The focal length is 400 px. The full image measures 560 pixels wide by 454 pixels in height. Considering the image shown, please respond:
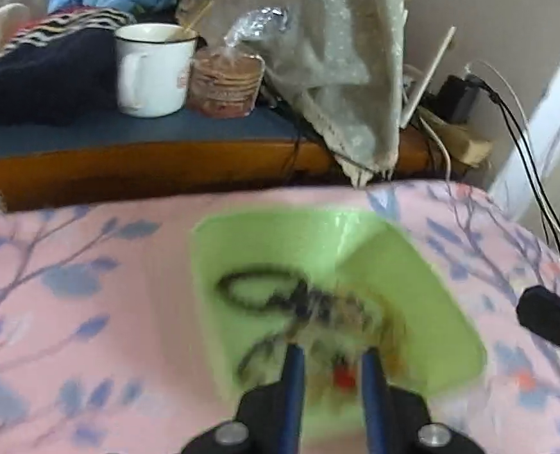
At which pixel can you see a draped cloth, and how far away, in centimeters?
(344, 24), 37.3 centimeters

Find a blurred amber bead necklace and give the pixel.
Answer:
(392, 337)

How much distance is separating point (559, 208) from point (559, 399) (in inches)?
15.80

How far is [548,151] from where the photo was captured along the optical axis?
1.682 ft

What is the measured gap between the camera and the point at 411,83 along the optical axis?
20.04 inches

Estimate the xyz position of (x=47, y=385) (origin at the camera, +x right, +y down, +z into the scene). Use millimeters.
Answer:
(-147, 91, 199)

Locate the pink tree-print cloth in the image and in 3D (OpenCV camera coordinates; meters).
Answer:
(4,350), at (-0.187, 0.074, 0.207)

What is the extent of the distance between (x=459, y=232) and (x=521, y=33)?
31.9 cm

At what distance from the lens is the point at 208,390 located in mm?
225

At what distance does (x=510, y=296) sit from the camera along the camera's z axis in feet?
1.180

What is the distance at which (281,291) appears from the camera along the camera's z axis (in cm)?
29.9

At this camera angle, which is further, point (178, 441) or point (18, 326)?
point (18, 326)

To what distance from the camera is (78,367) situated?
21.5 centimetres

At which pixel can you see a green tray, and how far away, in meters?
[441,305], 0.266 meters

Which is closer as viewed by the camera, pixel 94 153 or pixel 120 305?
pixel 120 305

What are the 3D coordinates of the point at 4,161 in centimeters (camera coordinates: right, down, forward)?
(-26.3, -6.8, 30.5)

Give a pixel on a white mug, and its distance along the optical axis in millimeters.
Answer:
(152, 68), 353 millimeters

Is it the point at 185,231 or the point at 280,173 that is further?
the point at 280,173

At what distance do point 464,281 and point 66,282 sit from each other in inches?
14.27

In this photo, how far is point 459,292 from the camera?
1.145 feet

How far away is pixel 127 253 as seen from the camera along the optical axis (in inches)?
11.93

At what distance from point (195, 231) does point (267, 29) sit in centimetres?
27.2
